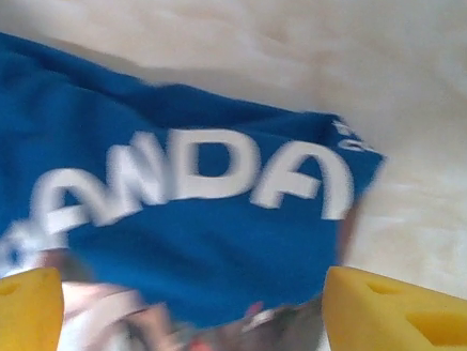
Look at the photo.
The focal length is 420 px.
Question: In this wrist-cam shot, is the t-shirt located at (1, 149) right of the fingers?
Answer: No.

Question: What's the approach distance from the fingertips to the t-shirt in centimeters? Round it.
Answer: Approximately 8 cm.

